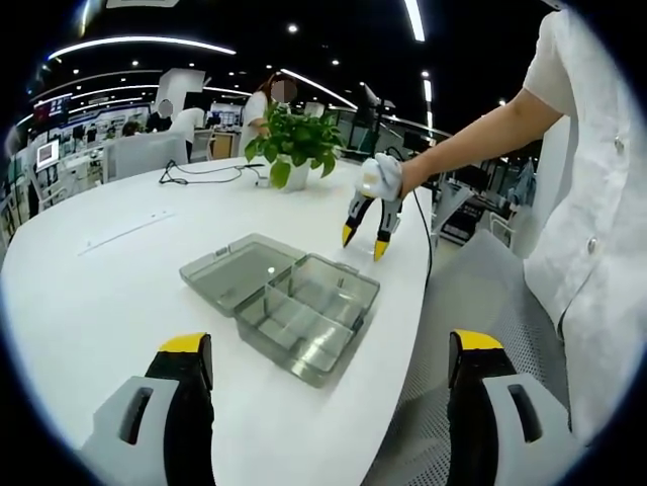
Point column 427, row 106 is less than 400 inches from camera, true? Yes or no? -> yes
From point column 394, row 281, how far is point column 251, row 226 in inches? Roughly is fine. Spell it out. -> thirteen inches
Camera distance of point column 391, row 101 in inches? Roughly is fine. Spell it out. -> one hundred seventy-two inches
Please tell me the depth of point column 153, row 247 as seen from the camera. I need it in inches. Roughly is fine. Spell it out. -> twelve inches
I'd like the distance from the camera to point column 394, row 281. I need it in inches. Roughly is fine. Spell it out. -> fifteen inches
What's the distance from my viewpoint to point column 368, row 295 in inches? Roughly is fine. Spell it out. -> eleven inches
